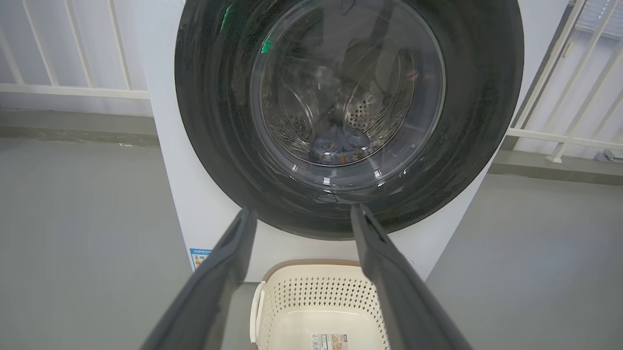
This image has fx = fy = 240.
1. Tell me which of the drum located at (362,114) and the spot at pixel (135,130) is more distant from the lens.
The spot at pixel (135,130).
2. How far from the camera would you say the spot at pixel (102,310) is?
42.1 centimetres.
3. So which is further, the spot at pixel (323,335) or the spot at pixel (460,266)?
The spot at pixel (460,266).
4. From this vantage point, how far off is the spot at pixel (256,98)?
34.6 centimetres.
5. i need the depth for the spot at pixel (238,154)
36.1 centimetres.
